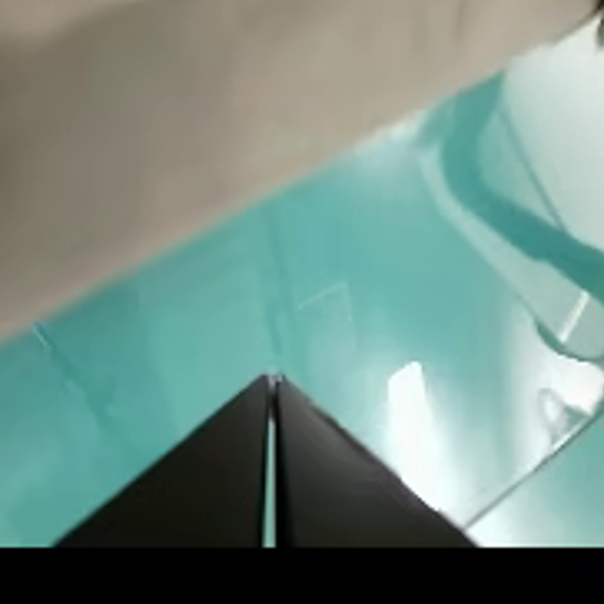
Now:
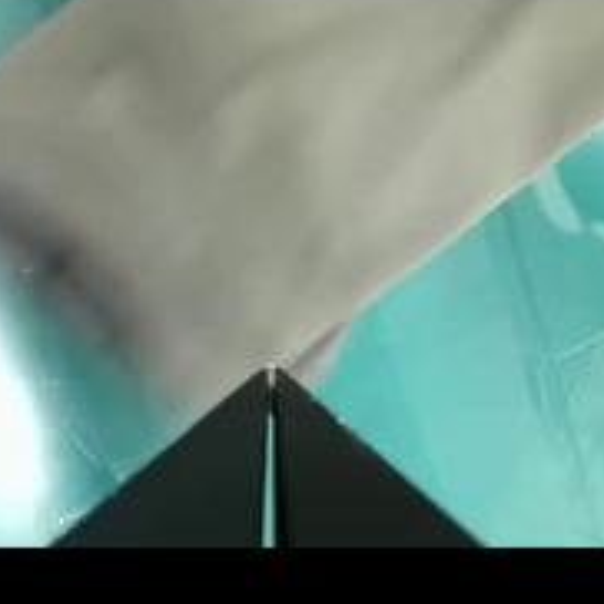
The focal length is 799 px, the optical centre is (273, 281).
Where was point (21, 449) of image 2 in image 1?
out of view
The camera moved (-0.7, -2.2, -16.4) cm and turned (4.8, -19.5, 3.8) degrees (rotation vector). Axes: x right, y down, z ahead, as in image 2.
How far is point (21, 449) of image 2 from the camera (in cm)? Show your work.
Match in image 1: out of view, so can't triangulate
Depth ≈ 38.9 cm
